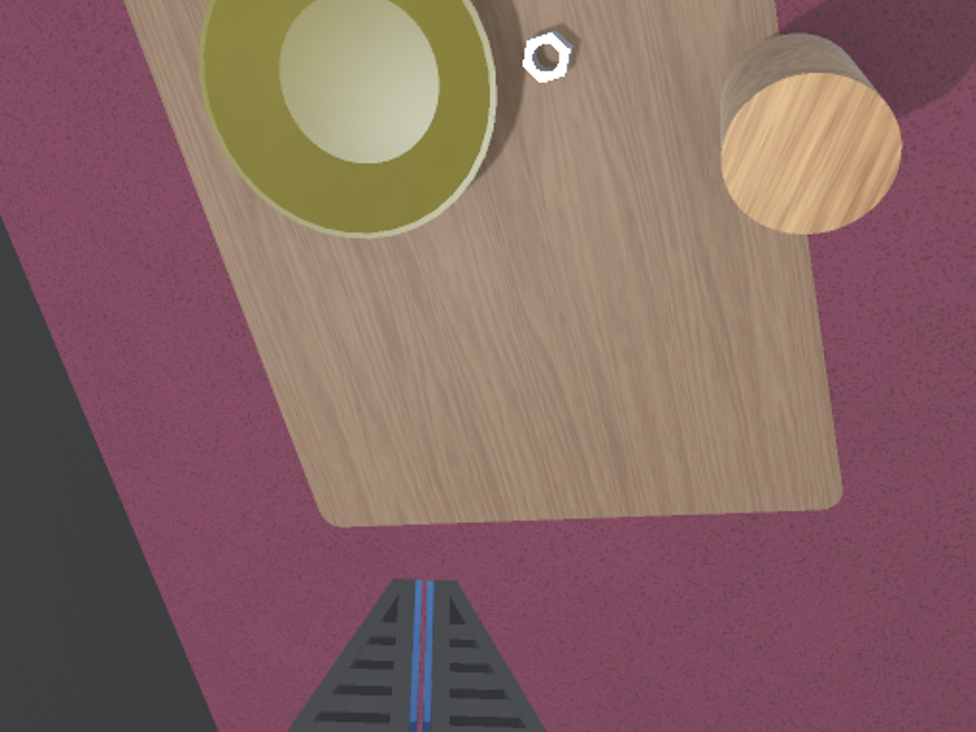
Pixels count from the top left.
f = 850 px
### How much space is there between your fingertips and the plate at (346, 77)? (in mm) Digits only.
316

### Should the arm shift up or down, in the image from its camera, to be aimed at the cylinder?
up

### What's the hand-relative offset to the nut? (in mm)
41 right, 5 up and 285 forward

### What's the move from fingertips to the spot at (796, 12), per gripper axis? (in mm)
146 right, 31 up and 267 forward

